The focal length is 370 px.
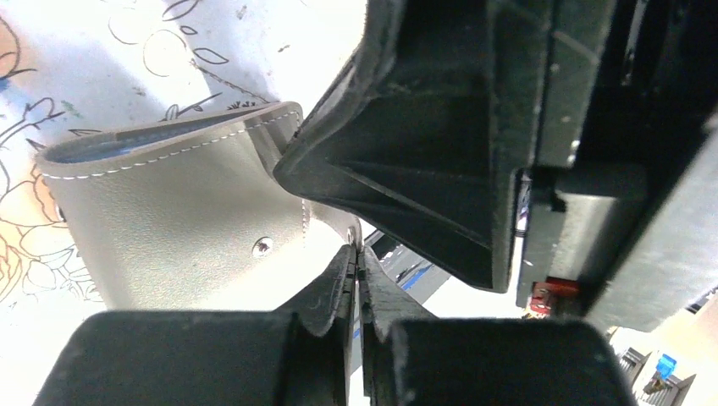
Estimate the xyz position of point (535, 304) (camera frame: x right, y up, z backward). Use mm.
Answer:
(40, -22, -83)

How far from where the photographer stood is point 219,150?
10.9 cm

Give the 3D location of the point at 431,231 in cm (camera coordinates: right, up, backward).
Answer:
(2.0, -0.7, -10.1)

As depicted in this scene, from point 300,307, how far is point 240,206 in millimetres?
54

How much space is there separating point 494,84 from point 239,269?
0.12 meters

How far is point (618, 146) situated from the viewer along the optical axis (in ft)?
0.17

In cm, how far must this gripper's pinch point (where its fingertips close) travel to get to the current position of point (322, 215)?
2.2

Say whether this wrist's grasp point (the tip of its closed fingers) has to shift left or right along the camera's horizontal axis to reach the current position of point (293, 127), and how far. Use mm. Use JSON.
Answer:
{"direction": "left", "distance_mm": 22}

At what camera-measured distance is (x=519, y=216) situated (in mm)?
62

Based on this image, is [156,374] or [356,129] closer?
[156,374]

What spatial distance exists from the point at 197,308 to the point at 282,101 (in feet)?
0.27

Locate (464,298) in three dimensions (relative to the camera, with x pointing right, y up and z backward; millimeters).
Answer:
(126, -111, -443)

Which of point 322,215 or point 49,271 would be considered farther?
point 322,215

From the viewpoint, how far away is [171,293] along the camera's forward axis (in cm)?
11.8

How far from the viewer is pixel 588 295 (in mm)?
68

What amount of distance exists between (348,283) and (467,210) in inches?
1.57

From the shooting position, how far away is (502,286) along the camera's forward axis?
0.08 meters

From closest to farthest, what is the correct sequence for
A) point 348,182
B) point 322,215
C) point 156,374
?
point 156,374, point 348,182, point 322,215

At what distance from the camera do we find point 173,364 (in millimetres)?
31

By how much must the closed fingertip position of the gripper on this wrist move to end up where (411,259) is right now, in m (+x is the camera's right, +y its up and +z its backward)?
(0.042, -0.023, -0.139)

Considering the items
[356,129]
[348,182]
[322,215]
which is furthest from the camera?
[322,215]

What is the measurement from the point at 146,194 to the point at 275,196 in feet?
0.14

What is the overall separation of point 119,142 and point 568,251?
112mm

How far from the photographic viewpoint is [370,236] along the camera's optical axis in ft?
0.77

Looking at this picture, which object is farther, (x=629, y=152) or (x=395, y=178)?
(x=395, y=178)

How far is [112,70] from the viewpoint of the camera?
0.09 meters

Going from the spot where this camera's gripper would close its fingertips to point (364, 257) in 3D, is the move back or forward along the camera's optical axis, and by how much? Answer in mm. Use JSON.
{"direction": "back", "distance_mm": 23}
